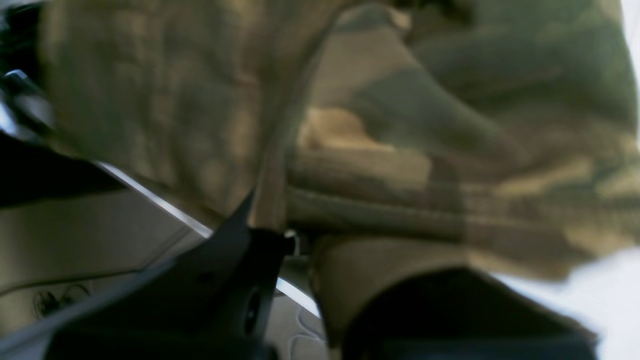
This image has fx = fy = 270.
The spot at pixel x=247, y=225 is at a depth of 75 mm.
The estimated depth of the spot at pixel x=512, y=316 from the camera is 49 mm.
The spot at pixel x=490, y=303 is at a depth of 52 mm.
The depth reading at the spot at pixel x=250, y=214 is 79 mm.
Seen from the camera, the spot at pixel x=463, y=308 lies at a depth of 50 mm.
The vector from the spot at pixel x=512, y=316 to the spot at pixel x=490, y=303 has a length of 4 mm.
